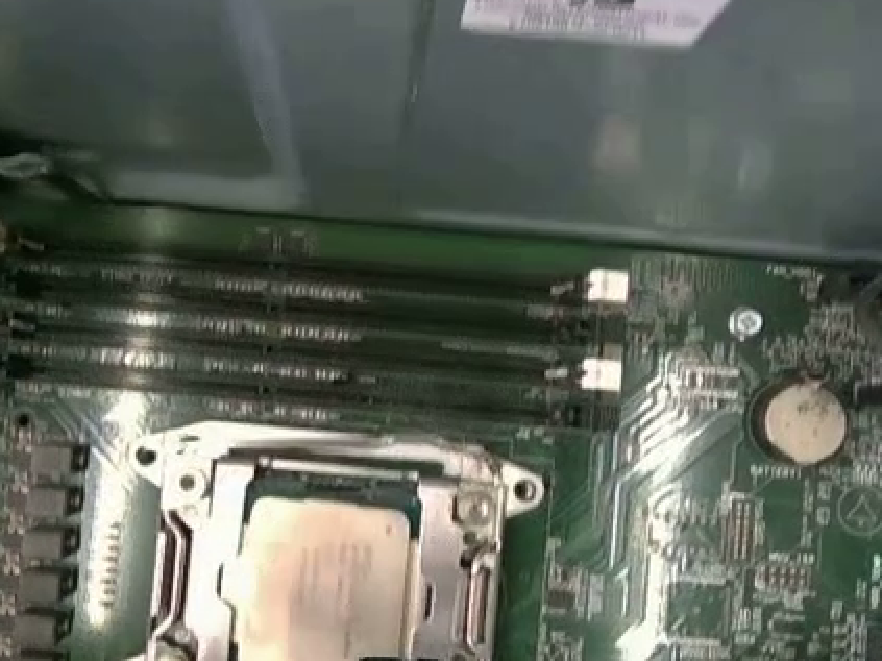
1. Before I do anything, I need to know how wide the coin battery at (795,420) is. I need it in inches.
0.9 in.
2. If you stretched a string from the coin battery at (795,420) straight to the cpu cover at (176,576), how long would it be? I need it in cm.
15.5 cm.
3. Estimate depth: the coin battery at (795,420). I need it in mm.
199 mm.
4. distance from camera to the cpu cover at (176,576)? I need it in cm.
20.0 cm.
